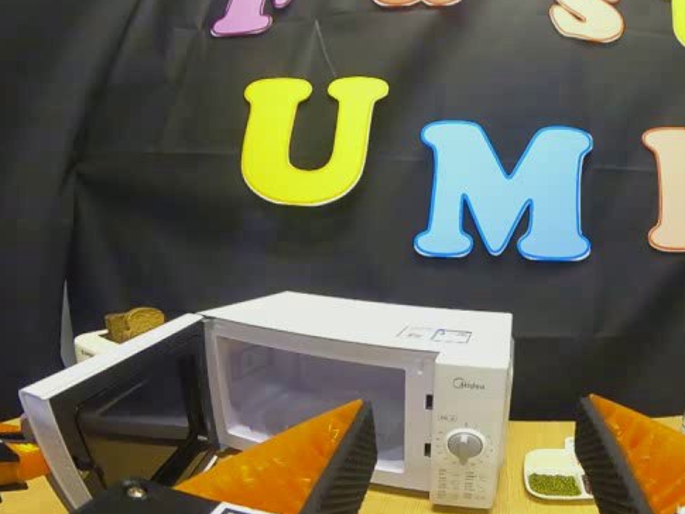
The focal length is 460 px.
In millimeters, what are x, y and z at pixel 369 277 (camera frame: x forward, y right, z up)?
(917, 54, -47)

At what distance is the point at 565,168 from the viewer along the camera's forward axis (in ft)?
2.649

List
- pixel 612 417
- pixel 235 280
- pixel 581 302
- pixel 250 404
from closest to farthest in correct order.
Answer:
pixel 612 417
pixel 250 404
pixel 581 302
pixel 235 280

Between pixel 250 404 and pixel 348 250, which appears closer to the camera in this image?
pixel 250 404

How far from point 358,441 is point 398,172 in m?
0.819

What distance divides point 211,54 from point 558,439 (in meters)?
1.232

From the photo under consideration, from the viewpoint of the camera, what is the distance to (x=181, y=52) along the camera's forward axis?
3.463ft

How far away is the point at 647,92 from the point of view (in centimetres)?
75.2

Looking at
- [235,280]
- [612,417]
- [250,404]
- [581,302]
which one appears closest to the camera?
[612,417]

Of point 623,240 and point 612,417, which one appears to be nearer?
point 612,417

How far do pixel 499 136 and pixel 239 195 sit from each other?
0.583m

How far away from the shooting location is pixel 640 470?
0.085 meters

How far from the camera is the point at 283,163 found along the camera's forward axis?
96.3 centimetres

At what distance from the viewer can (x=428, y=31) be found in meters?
0.887

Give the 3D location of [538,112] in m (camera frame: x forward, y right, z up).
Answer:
(0.822, 0.396, 0.343)

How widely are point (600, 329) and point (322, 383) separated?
550 millimetres

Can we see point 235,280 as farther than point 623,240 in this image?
Yes

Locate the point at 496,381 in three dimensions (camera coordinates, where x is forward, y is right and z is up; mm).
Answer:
(440, 155, -154)

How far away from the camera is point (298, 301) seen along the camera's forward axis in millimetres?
752

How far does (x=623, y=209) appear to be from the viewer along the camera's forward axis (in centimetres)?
77.1

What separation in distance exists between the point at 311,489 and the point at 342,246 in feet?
2.738

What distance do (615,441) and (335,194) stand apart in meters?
0.858

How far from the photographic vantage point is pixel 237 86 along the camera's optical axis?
100.0 cm
